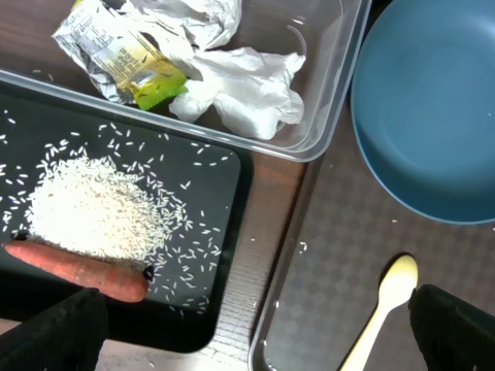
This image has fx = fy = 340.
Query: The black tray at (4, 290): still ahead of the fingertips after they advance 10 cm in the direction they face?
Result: yes
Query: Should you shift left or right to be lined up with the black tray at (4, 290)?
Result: left
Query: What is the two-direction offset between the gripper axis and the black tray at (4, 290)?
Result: 23.2 cm to the left and 14.9 cm down
